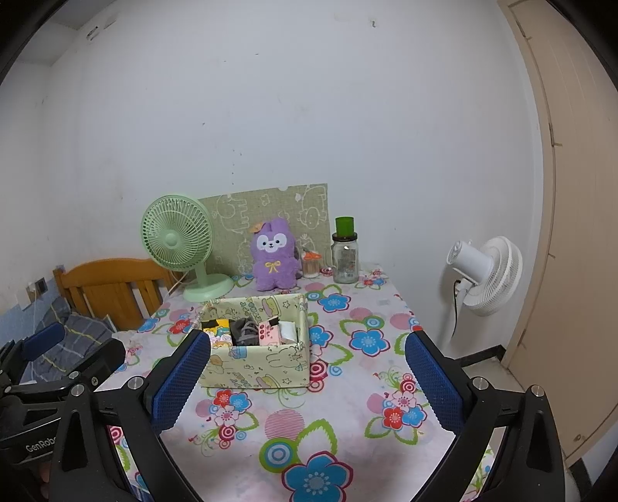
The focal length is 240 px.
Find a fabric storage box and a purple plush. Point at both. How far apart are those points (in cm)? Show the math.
Fabric storage box: pixel (258, 367), depth ≈ 32.4 cm
Purple plush: pixel (275, 265), depth ≈ 67.1 cm
Difference in the image plane ≈ 14.9 cm
Depth difference = 67.1 - 32.4 = 34.7 cm
Straight-line distance = sqrt(difference in the image plane^2 + depth difference^2) = sqrt(14.9^2 + 34.7^2) = 37.8 cm
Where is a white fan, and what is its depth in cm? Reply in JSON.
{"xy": [490, 270], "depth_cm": 61.0}
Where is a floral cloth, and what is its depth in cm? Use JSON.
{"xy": [361, 435], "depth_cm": 25.5}
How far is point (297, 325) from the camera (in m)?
0.454
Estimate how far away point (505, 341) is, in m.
1.013
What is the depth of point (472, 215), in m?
0.754
